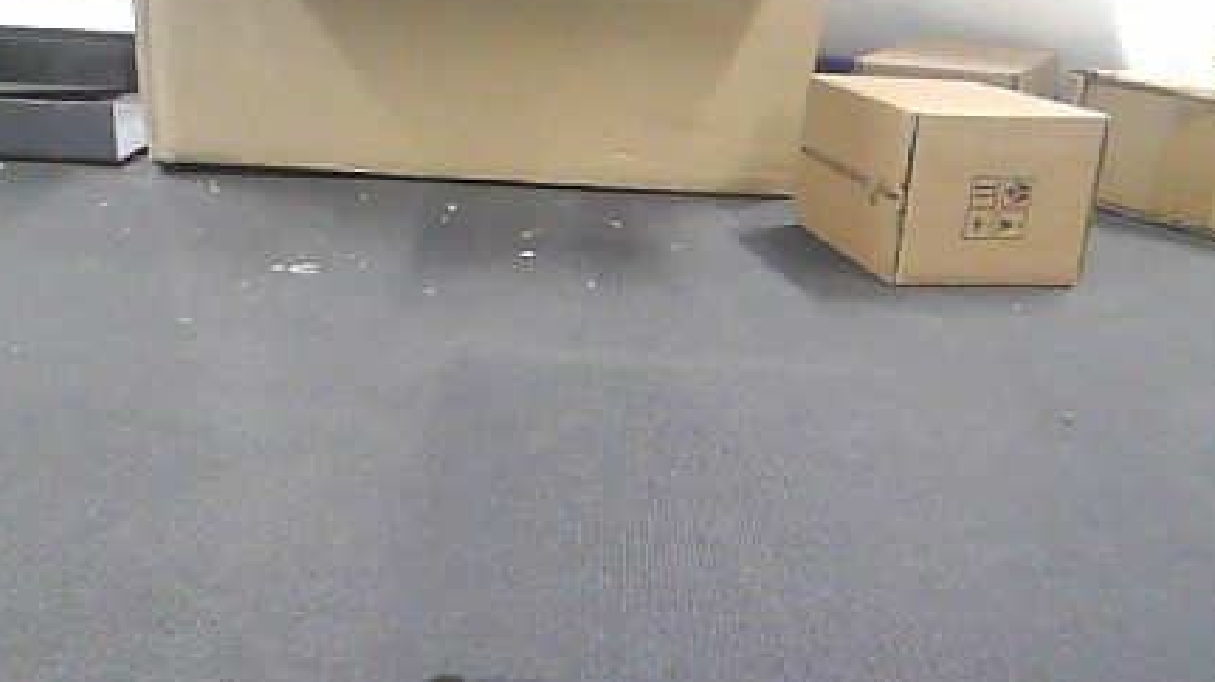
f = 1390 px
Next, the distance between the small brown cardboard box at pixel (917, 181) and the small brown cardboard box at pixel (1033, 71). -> About 29.1 centimetres.
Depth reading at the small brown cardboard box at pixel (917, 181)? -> It's roughly 72.1 centimetres from the lens.
